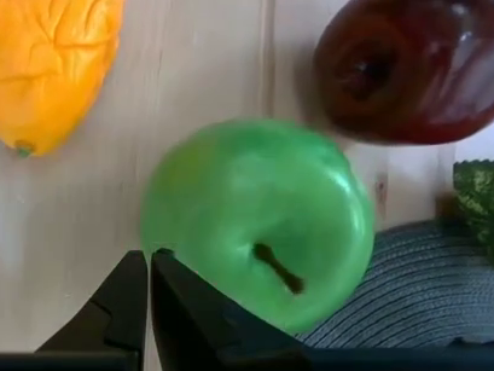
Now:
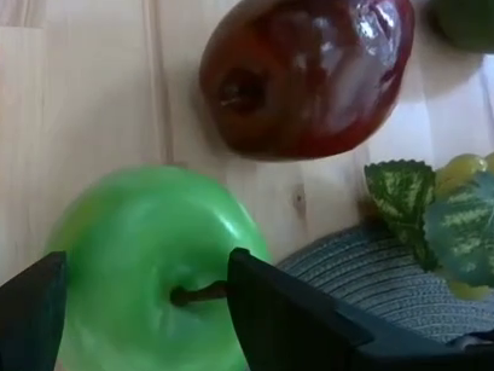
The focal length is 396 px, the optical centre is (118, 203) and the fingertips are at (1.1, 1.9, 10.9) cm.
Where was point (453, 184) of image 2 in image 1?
out of view
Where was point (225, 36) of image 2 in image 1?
[355, 15]
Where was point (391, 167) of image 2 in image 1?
[484, 166]
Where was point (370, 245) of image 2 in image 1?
[443, 240]
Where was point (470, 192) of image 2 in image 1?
out of view
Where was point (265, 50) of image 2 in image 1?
[397, 31]
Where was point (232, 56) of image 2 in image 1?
[359, 34]
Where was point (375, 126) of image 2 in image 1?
[483, 124]
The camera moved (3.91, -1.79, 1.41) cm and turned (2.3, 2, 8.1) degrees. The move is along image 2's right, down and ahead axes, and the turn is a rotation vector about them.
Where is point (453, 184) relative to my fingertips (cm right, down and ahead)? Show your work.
Same point in image 1: out of view, so can't triangulate
Depth by eye: about 16.9 cm
Right of the camera: about 14.5 cm
Down from the camera: about -0.8 cm
From the fingertips = (right, down, depth) - fingertips = (14.5, -0.8, 16.9) - (1.1, 1.9, 10.9) = (13.4, -2.7, 6.0) cm
Between the fingers? no
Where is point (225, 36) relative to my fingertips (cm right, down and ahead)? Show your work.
Same point in image 1: (355, 15)
Lens distortion: small
With the camera's turn undone = (355, 15) rotated by (-2.3, -2, -8.1) degrees = (306, 8)
Disparity in x = 306 - 225 = 81 px
Pixels from centre = 306 - 118 = 188 px
Depth = (focal length * move right - pixels from centre * move ahead) / disparity = (396 * 3.91 - 188 * 1.41) / 81 = (1548.36 - 265.08) / 81 = 1283.28 / 81 = 15.8 cm
Right of the camera = (x - centre x) * depth / focal length = (225 - 118) * 15.8 / 396 = 4.3 cm
Down from the camera = (y - centre y) * depth / focal length = (36 - 203) * 15.8 / 396 = -6.7 cm
From the fingertips = (right, down, depth) - fingertips = (4.3, -6.7, 15.8) - (1.1, 1.9, 10.9) = (3.2, -8.6, 4.9) cm
Between the fingers? no
